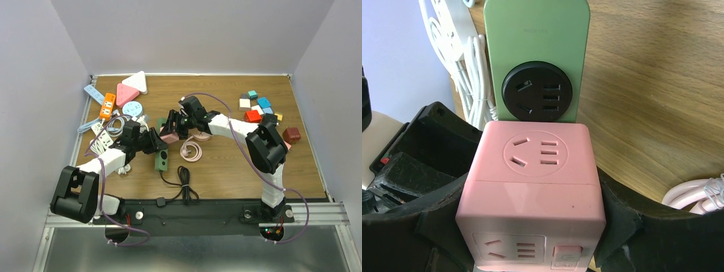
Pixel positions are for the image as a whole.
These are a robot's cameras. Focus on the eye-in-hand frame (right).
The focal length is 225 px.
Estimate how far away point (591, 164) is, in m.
0.104
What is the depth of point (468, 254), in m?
0.105
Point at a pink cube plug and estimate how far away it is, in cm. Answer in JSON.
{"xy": [538, 176], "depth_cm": 9.8}
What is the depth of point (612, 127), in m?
0.202
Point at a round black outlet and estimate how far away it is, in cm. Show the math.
Position in the image: (538, 91)
Edges: (501, 91), (572, 91)
Span in pixels = 572 - 501 = 71 px
Actual span ≈ 3.6 cm
Depth = focal length · actual span / span in pixels = 225 · 3.6 / 71 = 11.4 cm
